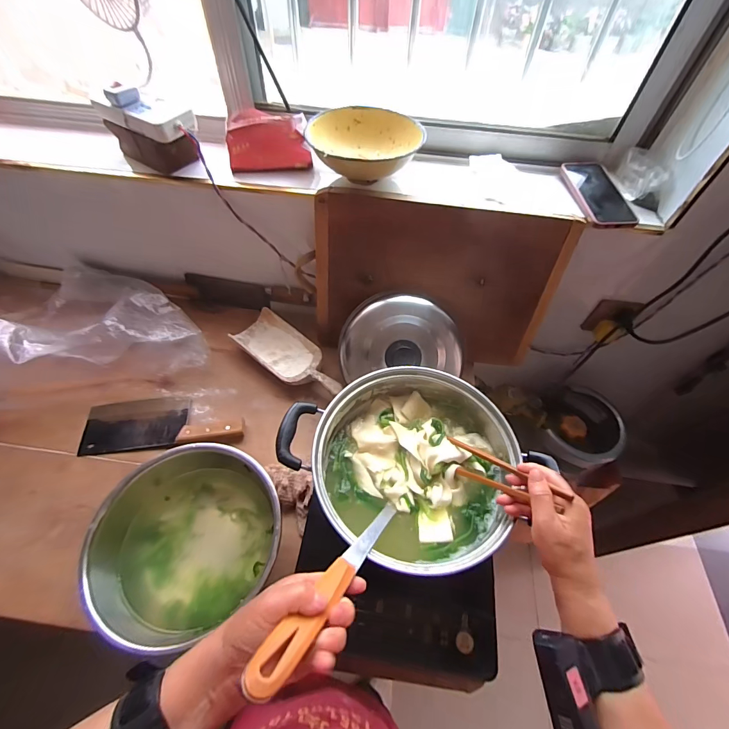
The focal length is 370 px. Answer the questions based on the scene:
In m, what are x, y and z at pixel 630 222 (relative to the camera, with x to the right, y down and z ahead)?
(0.432, -0.230, 0.596)

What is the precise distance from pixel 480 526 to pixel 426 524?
6.6 cm

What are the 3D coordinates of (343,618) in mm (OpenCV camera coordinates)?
(-17, 212, 307)

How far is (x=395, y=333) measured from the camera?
628 millimetres

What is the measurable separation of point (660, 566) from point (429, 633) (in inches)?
54.85

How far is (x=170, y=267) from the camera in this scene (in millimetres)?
912

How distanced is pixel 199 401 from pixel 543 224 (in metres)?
0.693

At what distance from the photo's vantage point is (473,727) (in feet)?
2.973

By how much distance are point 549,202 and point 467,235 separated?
6.03 inches

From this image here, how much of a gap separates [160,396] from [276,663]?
59.4 cm

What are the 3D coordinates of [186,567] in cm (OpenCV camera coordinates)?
(-26.9, 30.9, 55.8)

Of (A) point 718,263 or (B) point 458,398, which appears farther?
(A) point 718,263

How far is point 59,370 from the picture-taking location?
727 mm

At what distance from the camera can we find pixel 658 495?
88.6cm

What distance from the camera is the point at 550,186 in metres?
0.638

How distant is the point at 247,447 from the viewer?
67.3cm

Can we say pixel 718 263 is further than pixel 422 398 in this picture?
Yes

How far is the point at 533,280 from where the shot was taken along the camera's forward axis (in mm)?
650

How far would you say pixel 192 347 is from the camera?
0.762 m

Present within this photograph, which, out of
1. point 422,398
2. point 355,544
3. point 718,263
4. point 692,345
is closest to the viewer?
point 355,544

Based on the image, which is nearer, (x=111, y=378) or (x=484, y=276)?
(x=484, y=276)

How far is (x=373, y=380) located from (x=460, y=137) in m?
0.528

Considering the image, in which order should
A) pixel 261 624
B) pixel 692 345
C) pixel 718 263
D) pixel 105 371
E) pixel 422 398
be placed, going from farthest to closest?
pixel 692 345, pixel 105 371, pixel 718 263, pixel 422 398, pixel 261 624
